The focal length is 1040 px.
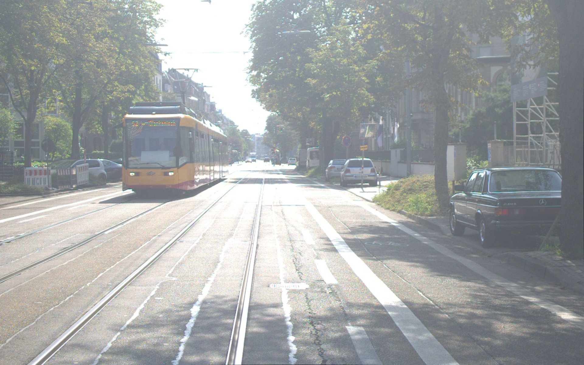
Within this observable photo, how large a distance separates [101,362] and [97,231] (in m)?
12.8

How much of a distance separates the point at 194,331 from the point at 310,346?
3.62 ft

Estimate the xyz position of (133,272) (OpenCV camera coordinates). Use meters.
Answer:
(-1.99, 1.18, 13.20)

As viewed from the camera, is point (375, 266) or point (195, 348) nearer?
point (195, 348)

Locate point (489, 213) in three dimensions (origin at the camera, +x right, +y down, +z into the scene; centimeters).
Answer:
(361, 62, 1888)

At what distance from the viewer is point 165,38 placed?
212 feet

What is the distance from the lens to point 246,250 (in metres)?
16.3

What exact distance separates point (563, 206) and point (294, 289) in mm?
7577

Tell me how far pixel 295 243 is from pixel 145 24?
4820cm

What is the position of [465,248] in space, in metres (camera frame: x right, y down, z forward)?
(3.05, 1.19, 18.11)

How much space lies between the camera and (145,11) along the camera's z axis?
64.9 m

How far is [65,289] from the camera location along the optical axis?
37.7 feet

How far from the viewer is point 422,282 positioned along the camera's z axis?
12770 millimetres

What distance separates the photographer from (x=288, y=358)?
784 centimetres

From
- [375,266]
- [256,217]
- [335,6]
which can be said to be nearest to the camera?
[375,266]

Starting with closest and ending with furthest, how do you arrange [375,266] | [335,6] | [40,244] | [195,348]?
[195,348], [375,266], [40,244], [335,6]

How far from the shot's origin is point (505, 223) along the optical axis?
17.7 meters

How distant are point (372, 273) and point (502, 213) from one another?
16.0ft

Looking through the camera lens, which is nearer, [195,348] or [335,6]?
[195,348]

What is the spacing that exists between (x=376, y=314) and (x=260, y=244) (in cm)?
815

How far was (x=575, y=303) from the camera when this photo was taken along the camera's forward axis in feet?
37.4

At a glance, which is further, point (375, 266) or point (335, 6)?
point (335, 6)

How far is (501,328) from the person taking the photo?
31.0 ft
